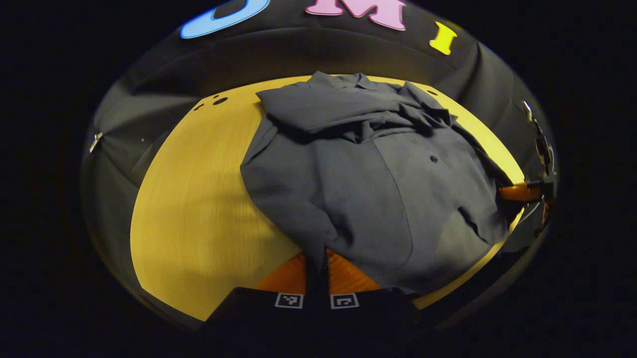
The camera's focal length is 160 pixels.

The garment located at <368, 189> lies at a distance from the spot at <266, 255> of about 131 millimeters.
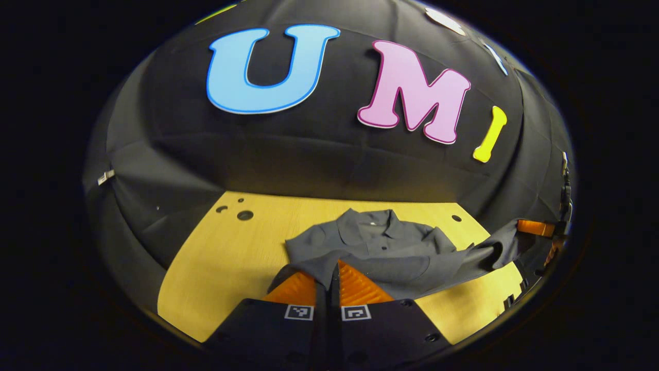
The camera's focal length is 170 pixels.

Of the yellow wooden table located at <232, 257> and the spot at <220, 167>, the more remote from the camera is the spot at <220, 167>.
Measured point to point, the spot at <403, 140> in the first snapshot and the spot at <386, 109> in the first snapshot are 62 millimeters apart.
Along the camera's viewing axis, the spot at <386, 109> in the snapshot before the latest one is 207 millimeters out.
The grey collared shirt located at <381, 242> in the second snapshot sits 433 millimeters from the camera.
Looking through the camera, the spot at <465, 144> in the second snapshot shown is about 418 millimeters away.
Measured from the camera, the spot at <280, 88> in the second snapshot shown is 301 millimeters away.
